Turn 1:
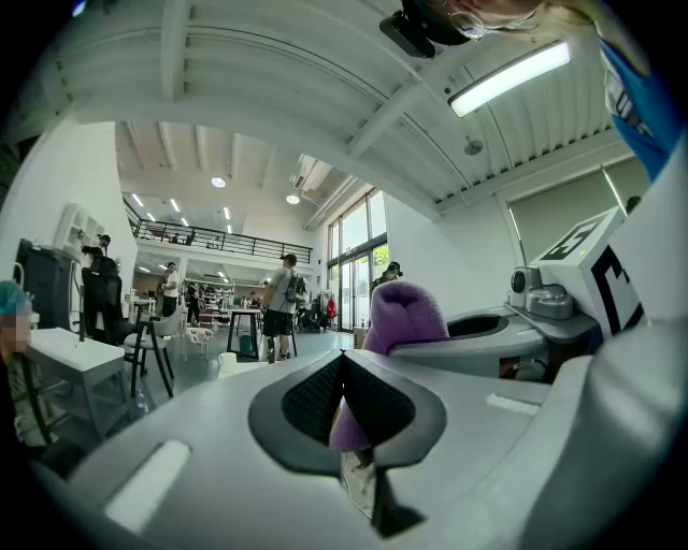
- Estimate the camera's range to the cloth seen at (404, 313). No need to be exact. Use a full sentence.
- The cloth seen at (404, 313) lies at roughly 12 centimeters from the camera.
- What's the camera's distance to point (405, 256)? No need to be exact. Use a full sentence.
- The camera is separated from point (405, 256) by 331 centimeters.
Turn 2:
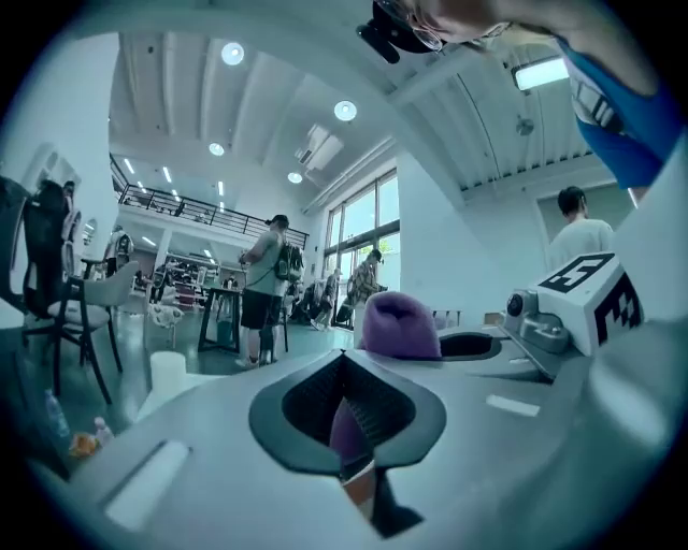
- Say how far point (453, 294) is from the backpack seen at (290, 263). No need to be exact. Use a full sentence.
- Going straight from point (453, 294) to the backpack seen at (290, 263) covers 243 centimeters.
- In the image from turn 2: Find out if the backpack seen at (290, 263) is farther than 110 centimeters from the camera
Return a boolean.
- true
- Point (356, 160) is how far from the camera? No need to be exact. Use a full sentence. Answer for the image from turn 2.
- Measured from the camera, point (356, 160) is 455 centimeters away.
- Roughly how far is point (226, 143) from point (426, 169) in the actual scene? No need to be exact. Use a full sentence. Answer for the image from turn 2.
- The straight-line distance between point (226, 143) and point (426, 169) is 677 centimeters.
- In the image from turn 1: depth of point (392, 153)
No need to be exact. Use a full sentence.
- The z-distance from the camera to point (392, 153) is 173 centimeters.
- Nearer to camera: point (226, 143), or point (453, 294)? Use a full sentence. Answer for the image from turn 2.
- Comparing point (226, 143) and point (453, 294), the smaller distance from the camera belongs to point (453, 294).
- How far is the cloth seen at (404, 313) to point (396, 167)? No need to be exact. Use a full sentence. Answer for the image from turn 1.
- Point (396, 167) lies at a distance from the cloth seen at (404, 313) of about 243 centimeters.
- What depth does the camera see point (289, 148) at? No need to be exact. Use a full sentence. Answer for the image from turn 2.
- Point (289, 148) appears at a camera distance of 461 centimeters.
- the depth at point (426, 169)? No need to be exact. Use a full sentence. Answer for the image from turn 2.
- Measured from the camera, point (426, 169) is 169 centimeters away.
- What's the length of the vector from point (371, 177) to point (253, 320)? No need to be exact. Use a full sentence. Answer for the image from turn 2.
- Measured point to point, point (371, 177) and point (253, 320) are 505 centimeters apart.
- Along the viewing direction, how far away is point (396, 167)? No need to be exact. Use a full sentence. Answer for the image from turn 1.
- The distance from the camera to point (396, 167) is 195 centimeters.
